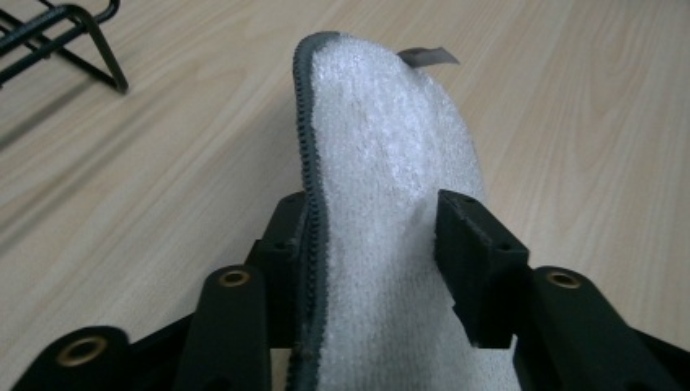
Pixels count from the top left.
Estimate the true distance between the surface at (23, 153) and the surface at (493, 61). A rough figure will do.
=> 23 cm
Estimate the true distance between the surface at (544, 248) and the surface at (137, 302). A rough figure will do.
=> 16 cm
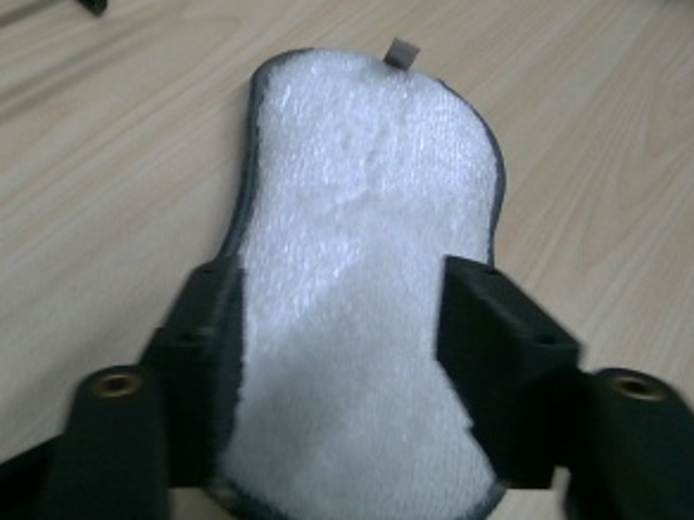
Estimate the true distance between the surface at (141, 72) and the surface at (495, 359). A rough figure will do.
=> 16 cm
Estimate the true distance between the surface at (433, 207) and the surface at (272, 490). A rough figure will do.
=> 10 cm
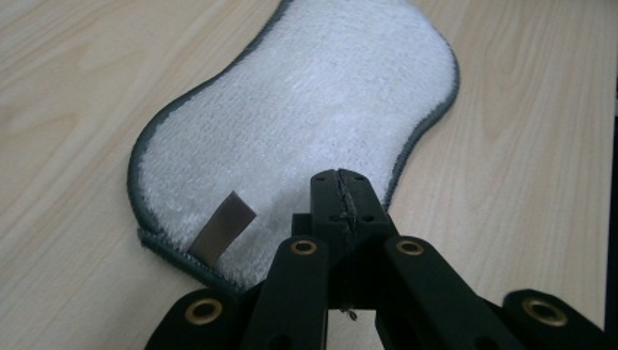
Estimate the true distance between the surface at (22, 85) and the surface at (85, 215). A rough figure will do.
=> 7 cm
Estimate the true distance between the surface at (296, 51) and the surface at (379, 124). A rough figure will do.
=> 6 cm
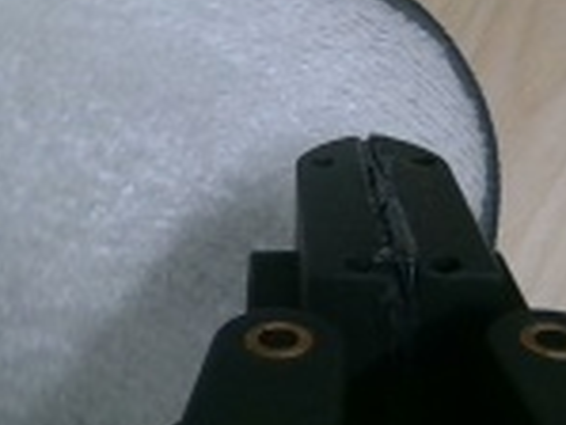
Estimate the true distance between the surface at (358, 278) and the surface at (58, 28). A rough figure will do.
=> 8 cm
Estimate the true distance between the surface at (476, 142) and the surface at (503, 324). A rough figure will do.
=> 8 cm
